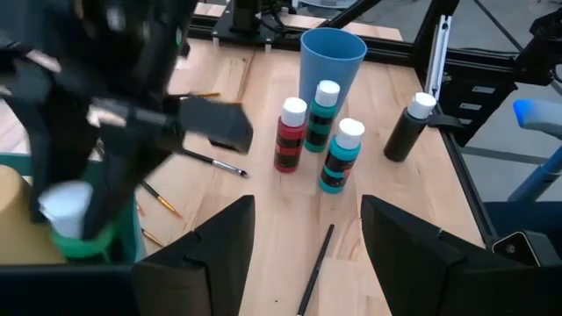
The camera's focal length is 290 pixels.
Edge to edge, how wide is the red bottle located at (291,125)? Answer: 1.2 inches
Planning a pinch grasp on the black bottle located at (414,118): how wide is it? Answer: 1.3 inches
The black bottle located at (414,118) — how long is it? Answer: 4.0 inches
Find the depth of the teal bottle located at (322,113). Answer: 14.1 inches
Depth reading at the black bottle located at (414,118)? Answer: 13.9 inches
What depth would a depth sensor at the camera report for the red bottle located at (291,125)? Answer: 12.5 inches
